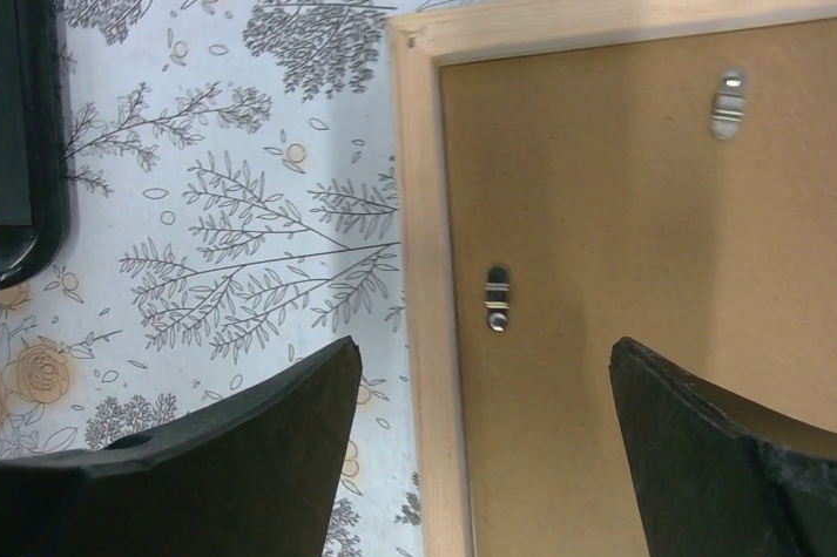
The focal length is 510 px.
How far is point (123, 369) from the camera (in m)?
0.21
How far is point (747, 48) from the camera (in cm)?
16.5
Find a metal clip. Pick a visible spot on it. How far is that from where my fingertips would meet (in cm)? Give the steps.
Where the fingertips would meet: pixel (483, 349), depth ≈ 14.9 cm
Metal clip: pixel (728, 102), depth ≈ 16.5 cm
Forward = object depth − fingertip depth = 16.5 − 14.9 = 1.6 cm
Right of the fingertips ≈ 8.0 cm
Down from the fingertips ≈ -7.9 cm
Straight-line distance = √(forward² + right² + down²) = √(1.6² + 8.0² + (-7.9)²) = 11.4 cm
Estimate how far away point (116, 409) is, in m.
0.22
